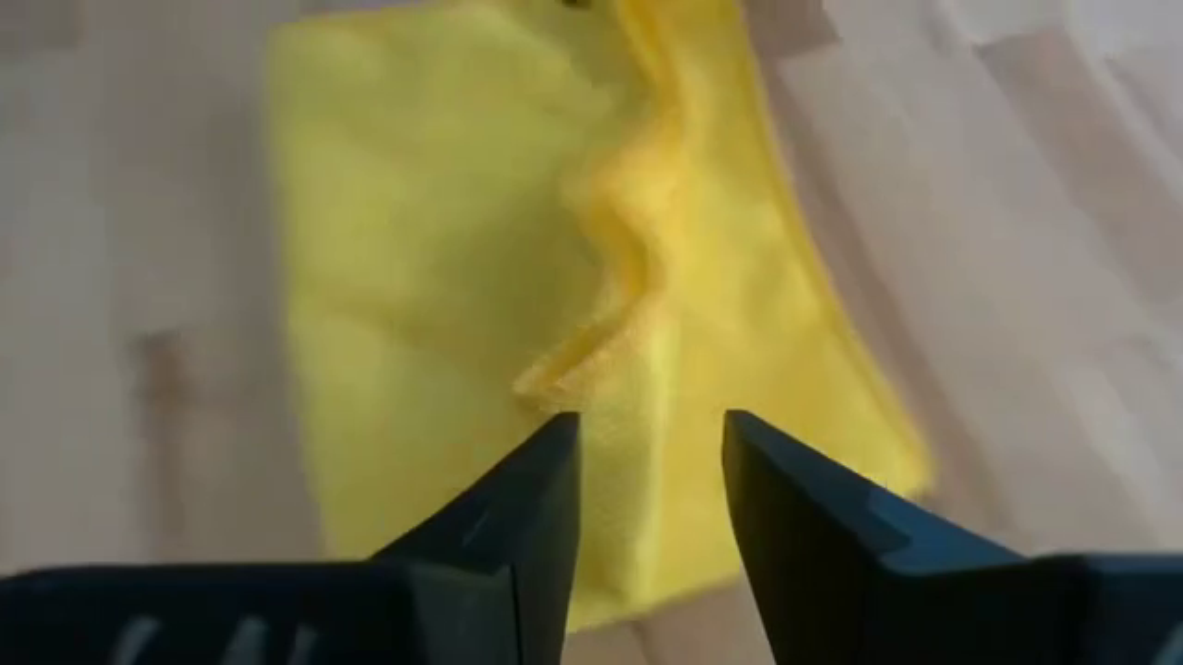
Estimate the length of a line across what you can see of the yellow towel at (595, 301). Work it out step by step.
Physical size ≈ 16.7 cm
Endpoints: (293, 344), (822, 269)
Apparent size = √((822 - 293)² + (344 - 269)²) = 534 px
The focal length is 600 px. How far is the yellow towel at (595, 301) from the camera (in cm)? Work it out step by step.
Distance = focal length · physical size / apparent size = 600 · 16.7 / 534 = 18.8 cm
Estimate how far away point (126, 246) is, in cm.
19.1
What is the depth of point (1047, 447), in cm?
17.7
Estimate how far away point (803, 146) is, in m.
0.208
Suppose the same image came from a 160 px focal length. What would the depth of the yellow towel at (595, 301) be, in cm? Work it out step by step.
Distance = focal length · physical size / apparent size = 160 · 16.7 / 534 = 5.0 cm
